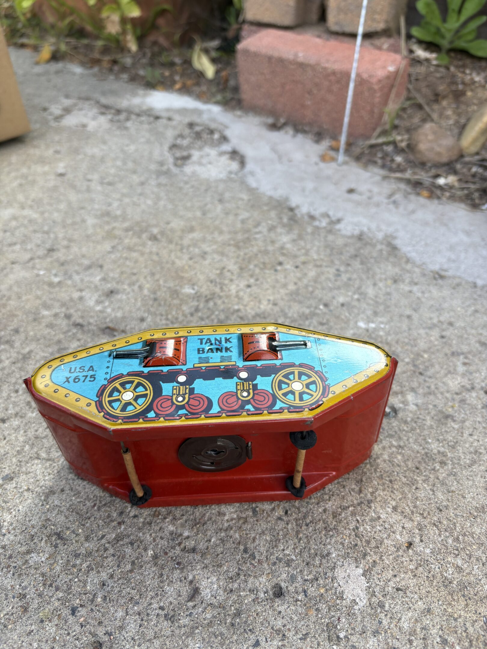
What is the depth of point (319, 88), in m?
0.583
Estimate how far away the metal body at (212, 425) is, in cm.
22.1
